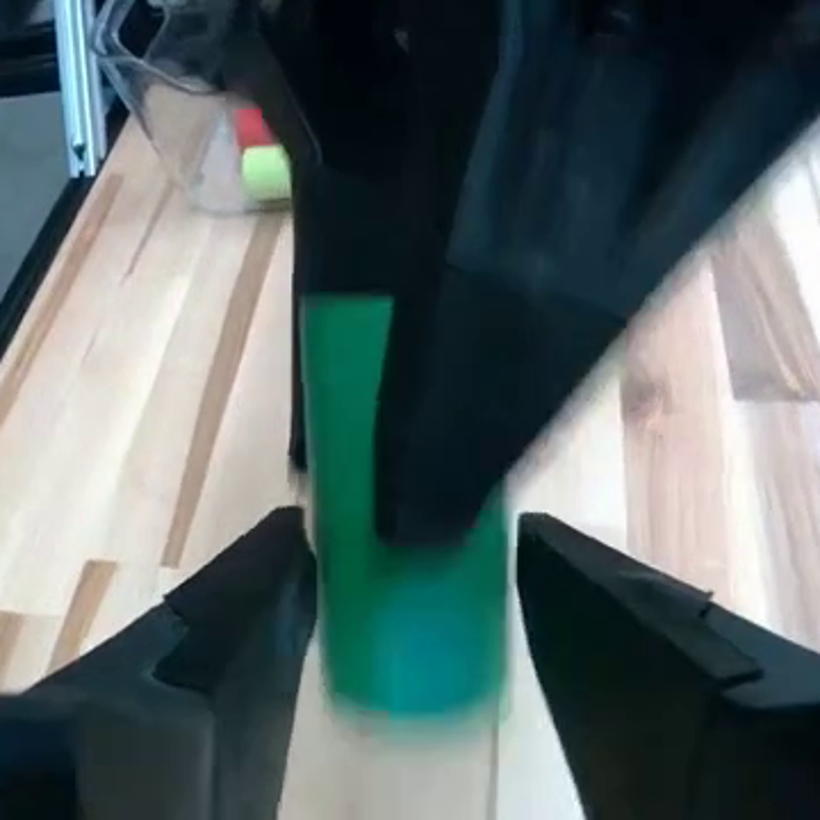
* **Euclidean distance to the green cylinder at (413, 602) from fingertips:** 1.2 cm
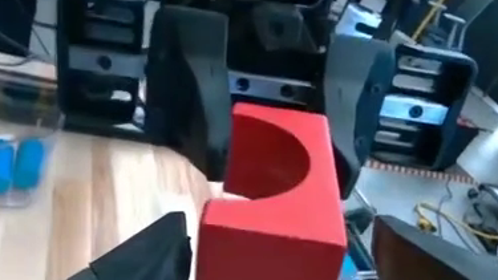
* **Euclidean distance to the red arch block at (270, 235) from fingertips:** 2.5 cm
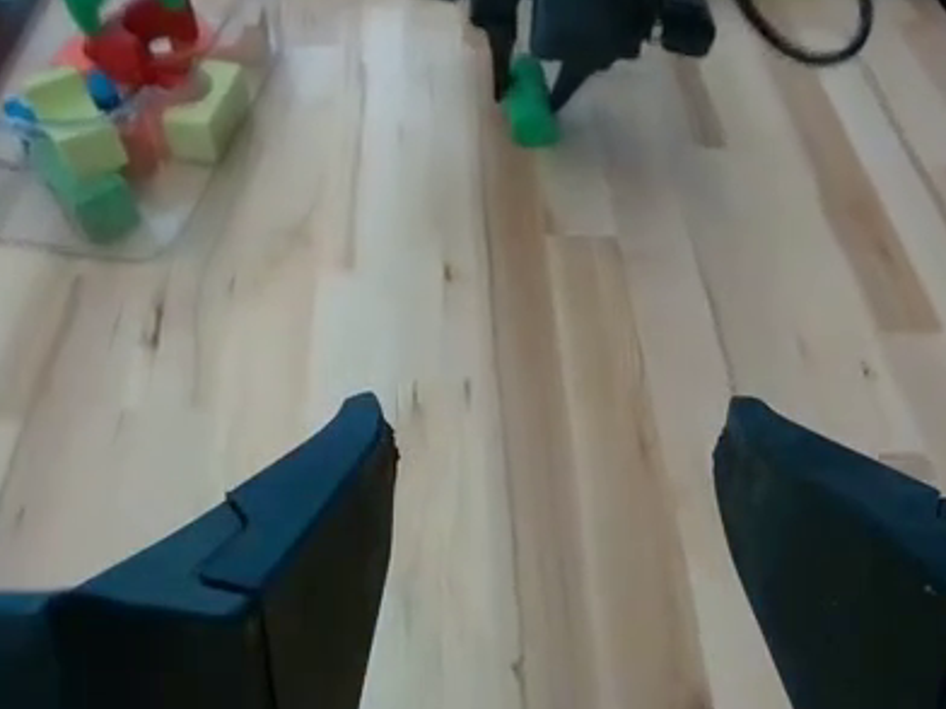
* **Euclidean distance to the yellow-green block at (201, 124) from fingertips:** 40.8 cm
